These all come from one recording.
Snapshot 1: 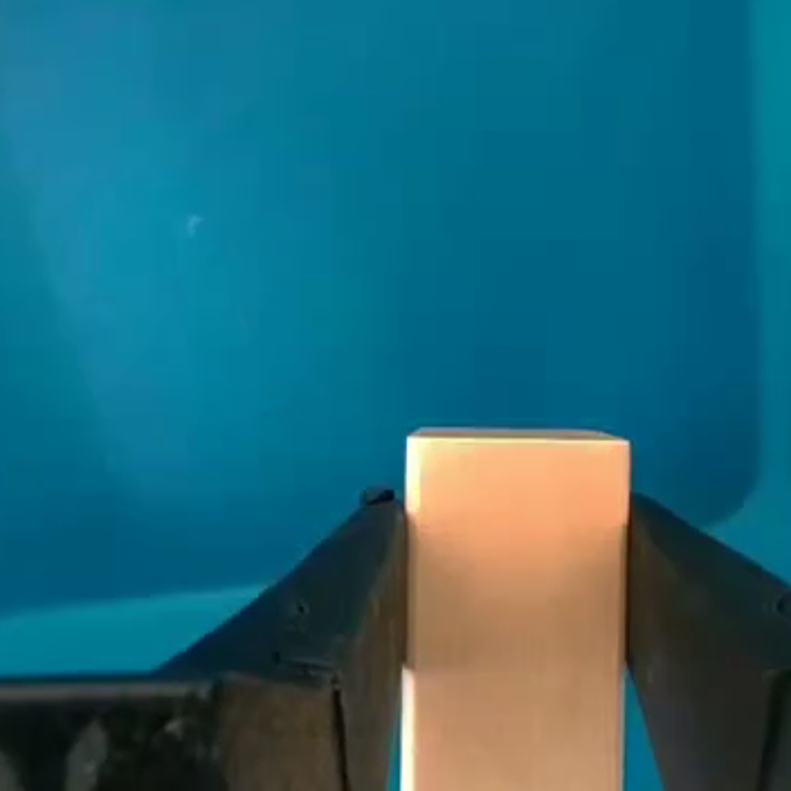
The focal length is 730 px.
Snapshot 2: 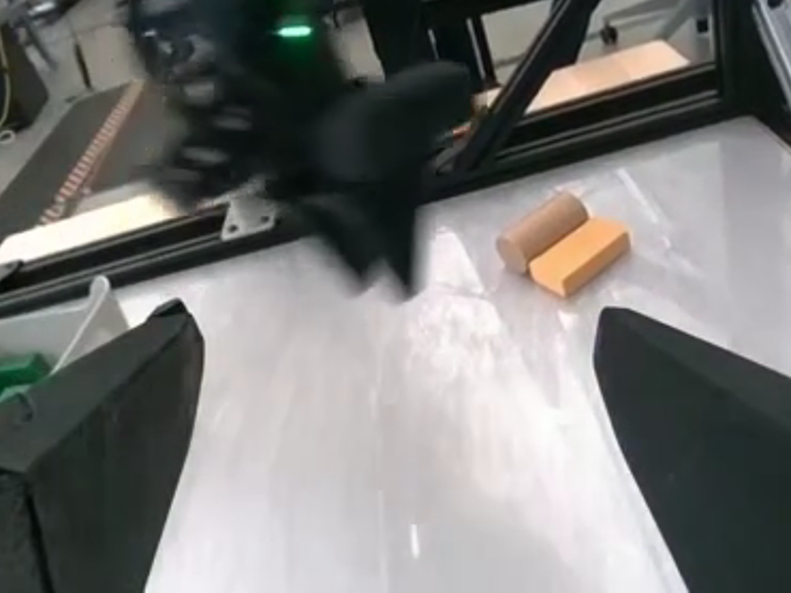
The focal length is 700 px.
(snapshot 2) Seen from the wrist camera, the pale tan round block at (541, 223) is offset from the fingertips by 0.124m right.
